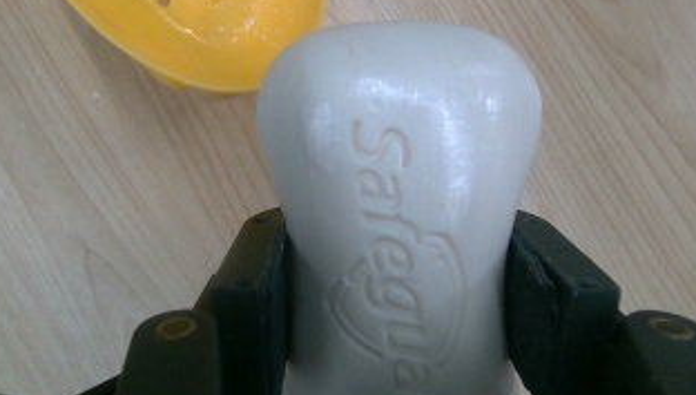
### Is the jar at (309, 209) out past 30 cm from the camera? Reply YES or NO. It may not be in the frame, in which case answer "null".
null

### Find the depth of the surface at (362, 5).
approximately 18.9 cm

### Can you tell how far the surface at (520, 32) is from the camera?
approximately 18.9 cm

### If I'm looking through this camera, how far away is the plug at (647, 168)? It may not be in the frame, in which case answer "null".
null

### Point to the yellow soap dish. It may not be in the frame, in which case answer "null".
(206, 14)

